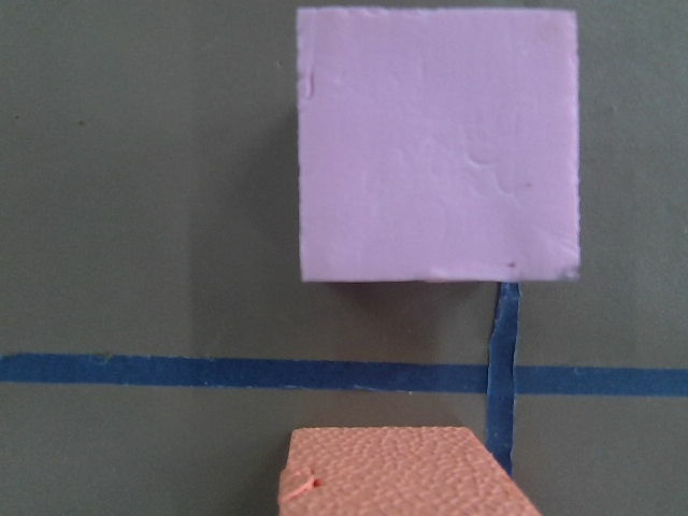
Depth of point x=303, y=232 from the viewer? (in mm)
110mm

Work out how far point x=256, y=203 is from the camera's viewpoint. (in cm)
16.8cm

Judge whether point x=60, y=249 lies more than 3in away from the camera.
Yes

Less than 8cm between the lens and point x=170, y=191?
No

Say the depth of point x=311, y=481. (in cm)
12.9cm

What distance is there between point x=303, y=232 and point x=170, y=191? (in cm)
7.8cm

